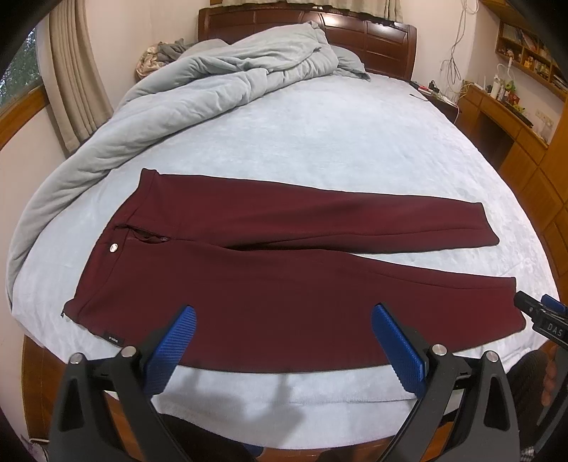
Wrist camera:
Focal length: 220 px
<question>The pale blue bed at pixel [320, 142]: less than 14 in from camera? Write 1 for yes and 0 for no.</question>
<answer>0</answer>
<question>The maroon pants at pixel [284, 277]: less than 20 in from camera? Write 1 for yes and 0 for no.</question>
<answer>1</answer>
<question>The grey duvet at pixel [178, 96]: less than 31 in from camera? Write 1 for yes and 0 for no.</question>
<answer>1</answer>
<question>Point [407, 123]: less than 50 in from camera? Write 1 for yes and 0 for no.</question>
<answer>1</answer>
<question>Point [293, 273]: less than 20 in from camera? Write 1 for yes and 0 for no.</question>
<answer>1</answer>
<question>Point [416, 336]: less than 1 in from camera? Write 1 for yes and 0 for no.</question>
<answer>0</answer>
